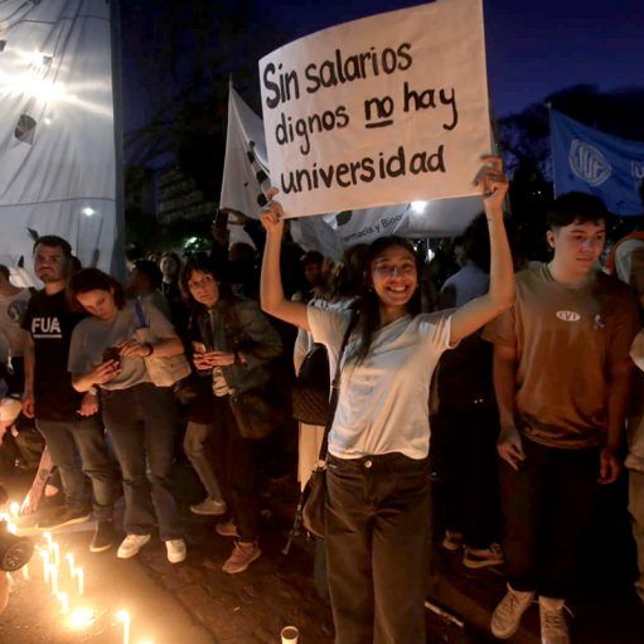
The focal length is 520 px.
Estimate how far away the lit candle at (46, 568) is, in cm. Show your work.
Edge pixels: (44, 548), (48, 584)
Physical size ≈ 26.5 cm
Size in pixels = √((48 − 44)² + (584 − 548)²) = 36 px
Distance = focal length × physical size / size in pixels = 520 × 26.5 / 36 = 382.8 cm
